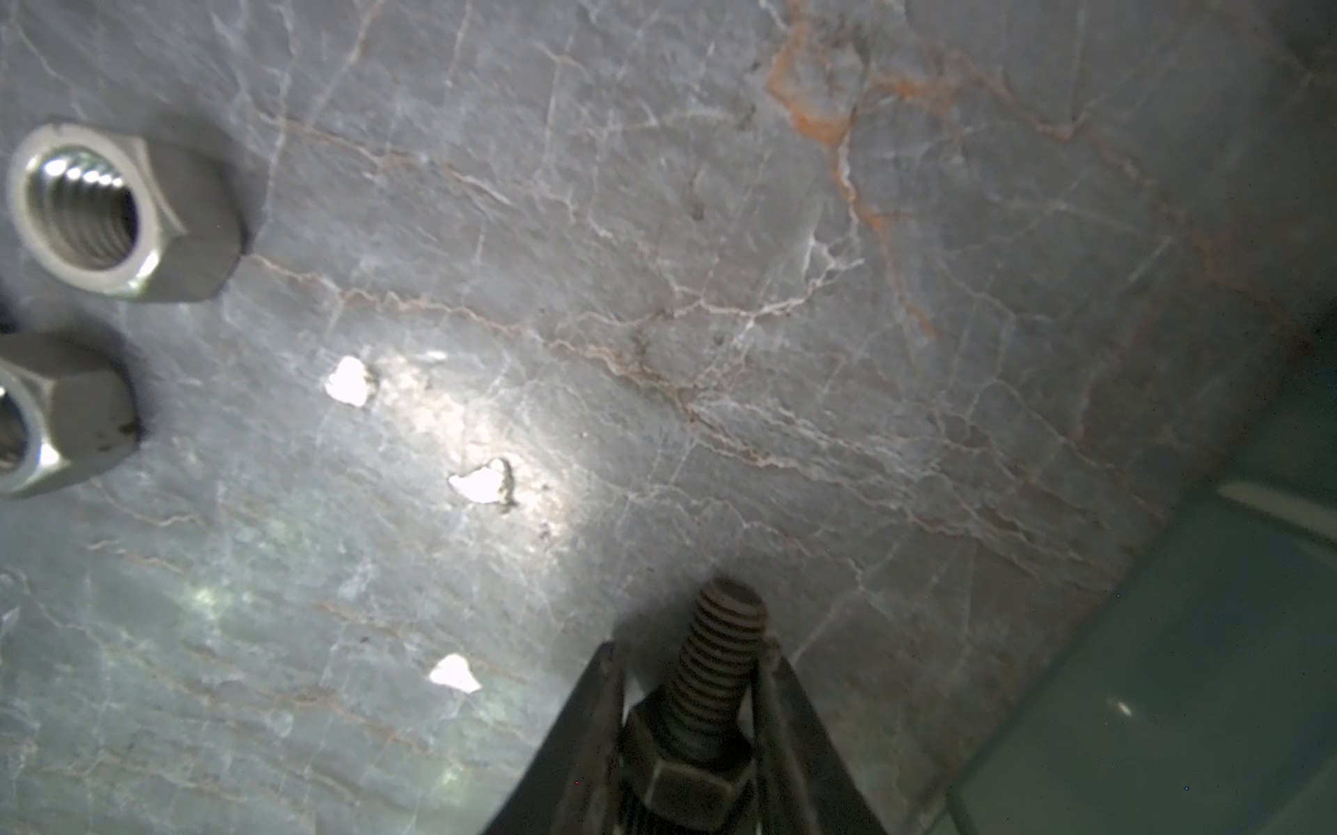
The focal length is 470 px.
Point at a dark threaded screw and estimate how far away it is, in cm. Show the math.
Location: (717, 666)
Edges: (677, 657), (749, 683)
Size in pixels = sqrt((749 - 677)^2 + (683 - 657)^2) = 77 px
Actual size: about 1.4 cm
Depth = focal length * actual size / size in pixels = 470 * 1.4 / 77 = 8.5 cm
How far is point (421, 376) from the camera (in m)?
0.09
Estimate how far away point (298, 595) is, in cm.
9.6
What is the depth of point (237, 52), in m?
0.08
